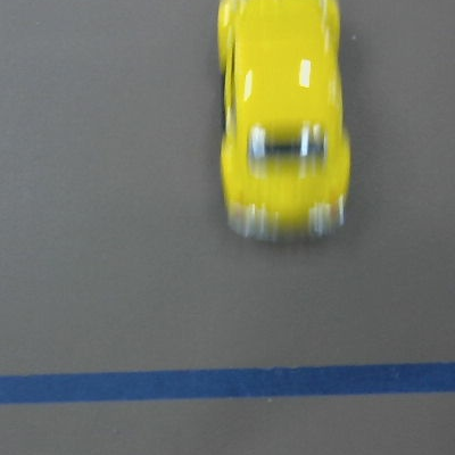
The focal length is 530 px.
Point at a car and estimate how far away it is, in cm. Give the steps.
Location: (284, 145)
Edges: (224, 110), (341, 107)
Span in the image = sqrt((341 - 224)^2 + (110 - 107)^2) = 117 px
Physical span ≈ 4.2 cm
Depth = focal length * physical span / span in the image = 530 * 4.2 / 117 = 19.0 cm
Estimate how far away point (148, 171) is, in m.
0.214
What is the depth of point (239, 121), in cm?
18.8
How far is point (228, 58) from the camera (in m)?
0.204
